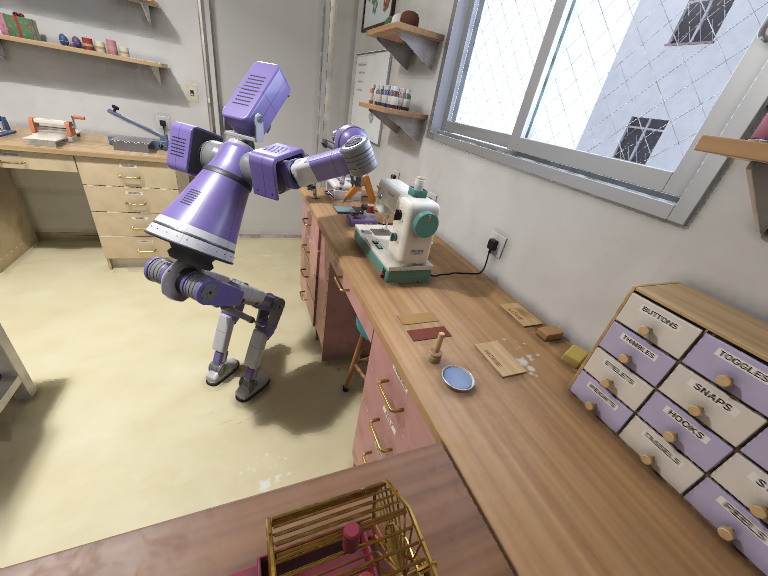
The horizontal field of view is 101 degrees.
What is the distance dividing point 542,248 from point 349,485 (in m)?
0.89

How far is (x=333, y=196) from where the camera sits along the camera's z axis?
5.863 ft

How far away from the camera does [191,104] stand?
2.34 meters

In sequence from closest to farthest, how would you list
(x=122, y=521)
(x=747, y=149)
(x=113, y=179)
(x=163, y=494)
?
(x=747, y=149)
(x=122, y=521)
(x=163, y=494)
(x=113, y=179)

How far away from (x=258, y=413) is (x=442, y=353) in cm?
109.3

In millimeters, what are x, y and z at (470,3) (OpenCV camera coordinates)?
(360, -1185, 1328)

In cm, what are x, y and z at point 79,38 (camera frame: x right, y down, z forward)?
(-188.8, -154.7, 197.6)

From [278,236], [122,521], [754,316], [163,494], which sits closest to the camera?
[754,316]

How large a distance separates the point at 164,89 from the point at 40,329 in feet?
5.67

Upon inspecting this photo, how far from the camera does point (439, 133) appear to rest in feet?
5.01

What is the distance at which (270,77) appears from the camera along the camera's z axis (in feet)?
3.63

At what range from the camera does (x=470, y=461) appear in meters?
0.57

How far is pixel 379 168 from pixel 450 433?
6.354 ft

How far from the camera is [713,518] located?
53.2 centimetres

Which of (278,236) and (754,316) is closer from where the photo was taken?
(754,316)

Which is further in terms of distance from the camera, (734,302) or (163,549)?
(734,302)

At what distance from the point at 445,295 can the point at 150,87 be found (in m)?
2.57

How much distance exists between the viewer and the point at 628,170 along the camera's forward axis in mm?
788

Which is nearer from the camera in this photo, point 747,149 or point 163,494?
point 747,149

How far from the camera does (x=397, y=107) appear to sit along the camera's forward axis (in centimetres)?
167.1

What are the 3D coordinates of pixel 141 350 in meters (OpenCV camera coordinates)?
(-1.279, 0.330, 1.680)

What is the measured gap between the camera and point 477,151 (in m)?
1.26

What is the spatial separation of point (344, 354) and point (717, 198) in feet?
5.31
